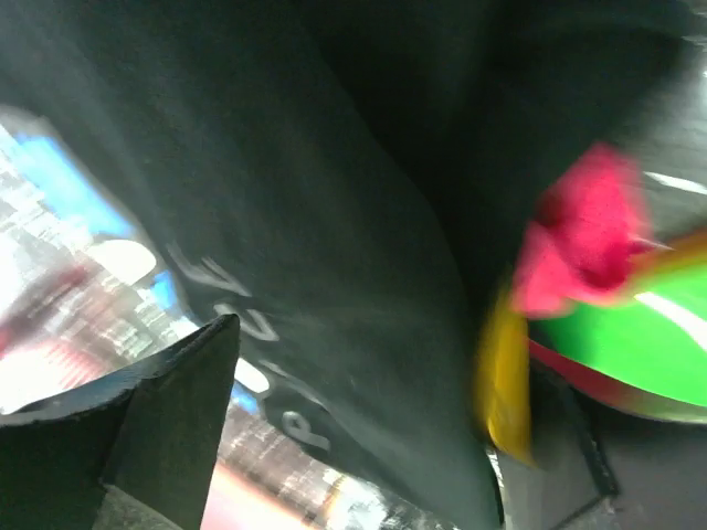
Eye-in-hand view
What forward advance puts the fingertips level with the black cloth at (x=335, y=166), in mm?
11
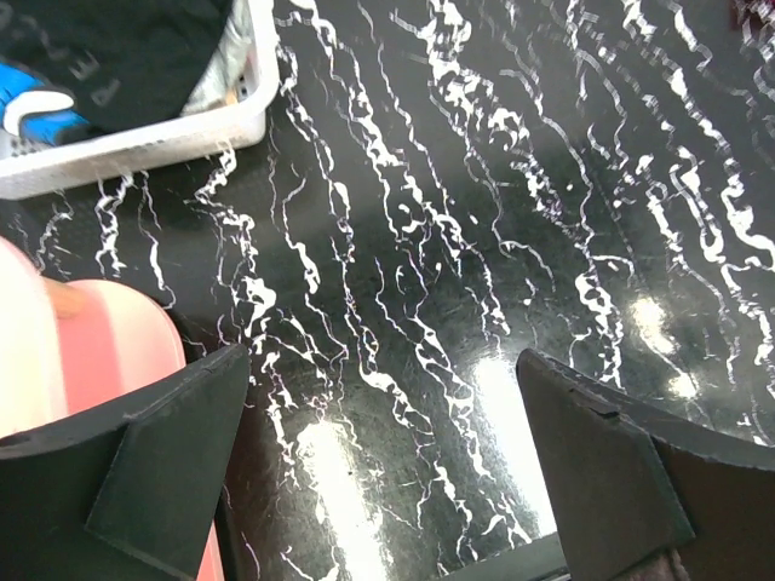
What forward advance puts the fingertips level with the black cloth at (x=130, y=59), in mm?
353
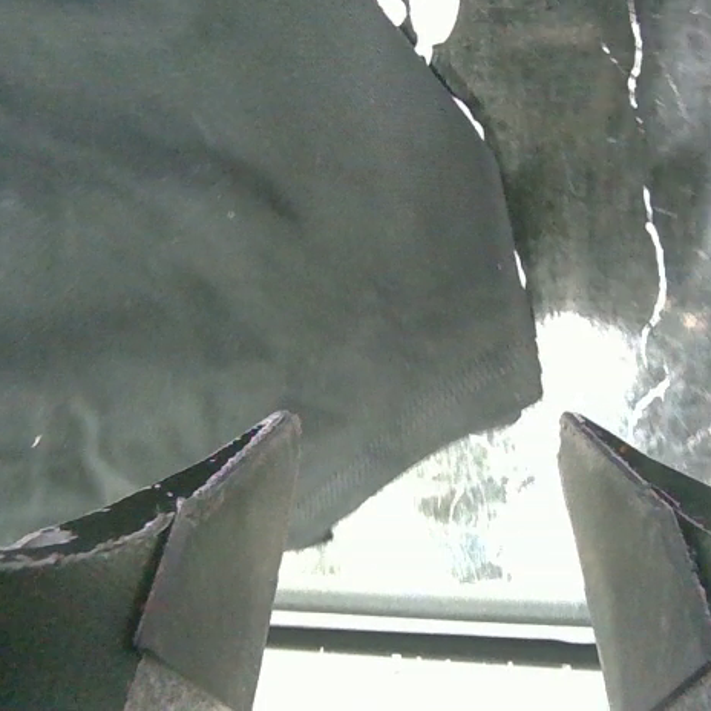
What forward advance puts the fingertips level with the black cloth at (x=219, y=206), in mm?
77
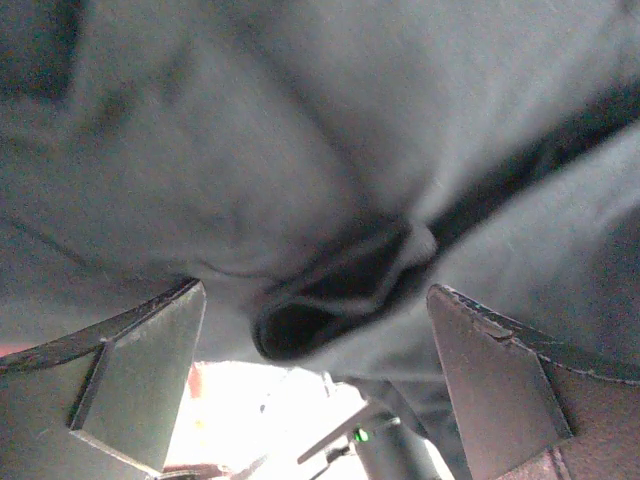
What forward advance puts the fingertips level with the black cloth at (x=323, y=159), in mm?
17
